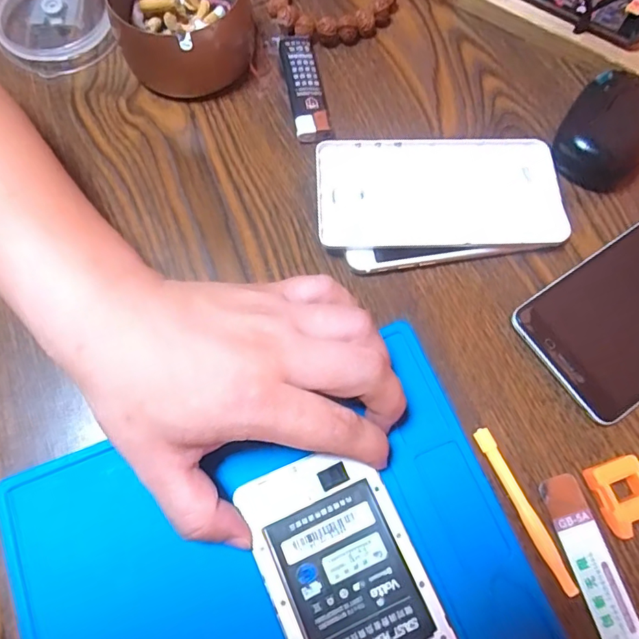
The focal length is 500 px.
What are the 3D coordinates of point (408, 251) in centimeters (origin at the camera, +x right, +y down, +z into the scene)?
(5.1, -3.9, 28.9)

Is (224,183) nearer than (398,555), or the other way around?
(398,555)

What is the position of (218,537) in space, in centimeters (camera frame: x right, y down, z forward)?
(-4.6, 9.9, 22.8)

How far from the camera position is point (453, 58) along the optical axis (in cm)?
35.1

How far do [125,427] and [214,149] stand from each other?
18.7 centimetres

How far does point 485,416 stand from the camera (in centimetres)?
26.9

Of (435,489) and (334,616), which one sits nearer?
(334,616)

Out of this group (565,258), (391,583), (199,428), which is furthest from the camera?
(565,258)

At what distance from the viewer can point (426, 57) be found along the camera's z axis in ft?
1.145

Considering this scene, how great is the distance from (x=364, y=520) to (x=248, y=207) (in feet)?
0.625

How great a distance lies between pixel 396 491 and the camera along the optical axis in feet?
0.830

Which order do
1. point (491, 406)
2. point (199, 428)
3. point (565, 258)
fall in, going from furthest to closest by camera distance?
point (565, 258) → point (491, 406) → point (199, 428)

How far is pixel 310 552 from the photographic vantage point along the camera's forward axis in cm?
24.0

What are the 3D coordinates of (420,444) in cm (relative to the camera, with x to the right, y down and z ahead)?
(5.3, 6.5, 26.2)

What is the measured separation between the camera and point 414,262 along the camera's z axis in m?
0.292

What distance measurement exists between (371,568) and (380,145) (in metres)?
0.236

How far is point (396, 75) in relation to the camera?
1.138ft

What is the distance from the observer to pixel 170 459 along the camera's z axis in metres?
0.223

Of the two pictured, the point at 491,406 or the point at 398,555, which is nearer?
the point at 398,555

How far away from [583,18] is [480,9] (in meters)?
0.070

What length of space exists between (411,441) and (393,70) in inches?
9.88

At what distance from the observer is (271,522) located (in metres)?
0.242

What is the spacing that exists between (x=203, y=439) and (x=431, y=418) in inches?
4.74
